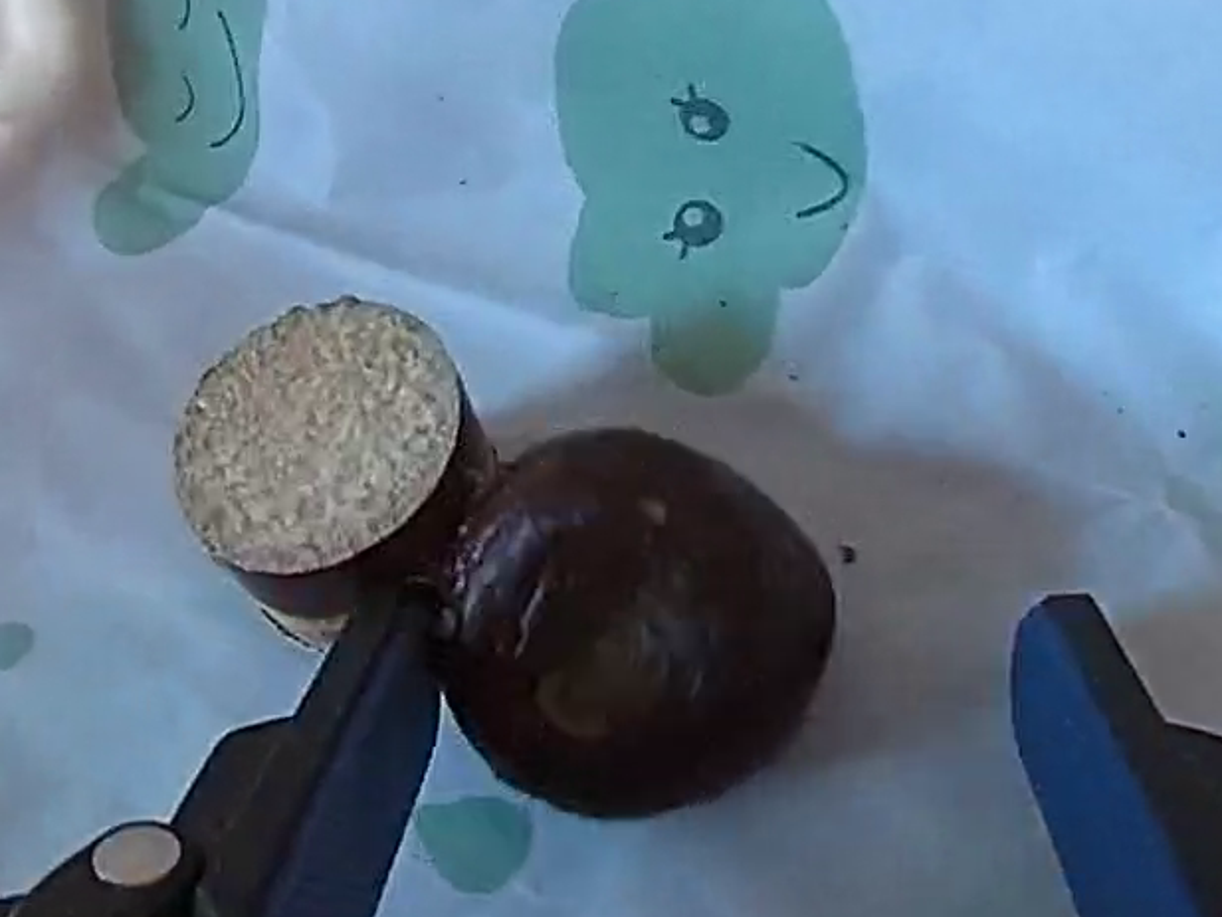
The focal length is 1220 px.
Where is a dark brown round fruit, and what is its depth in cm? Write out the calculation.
Location: (632, 607)
Endpoints: (456, 543), (801, 716)
Size in the image = √((801 − 456)² + (716 − 543)²) = 386 px
True size ≈ 3.9 cm
Distance from the camera = focal length × true size / size in the image = 1220 × 3.9 / 386 = 12.3 cm
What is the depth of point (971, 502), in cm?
14.1
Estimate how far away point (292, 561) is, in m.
0.115
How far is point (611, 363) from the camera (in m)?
0.160
